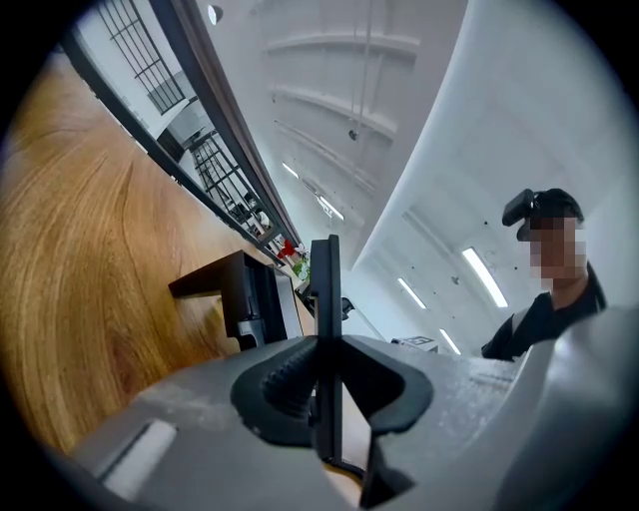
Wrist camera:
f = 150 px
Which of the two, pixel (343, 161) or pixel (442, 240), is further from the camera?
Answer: It's pixel (343, 161).
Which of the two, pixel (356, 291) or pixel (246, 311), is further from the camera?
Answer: It's pixel (356, 291).
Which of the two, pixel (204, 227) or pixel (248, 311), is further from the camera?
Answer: It's pixel (204, 227).
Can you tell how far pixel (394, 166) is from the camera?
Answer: Approximately 1.21 m.
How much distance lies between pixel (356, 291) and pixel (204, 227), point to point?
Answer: Just about 4.85 m.
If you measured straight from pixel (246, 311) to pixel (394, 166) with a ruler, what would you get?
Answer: roughly 1.60 m
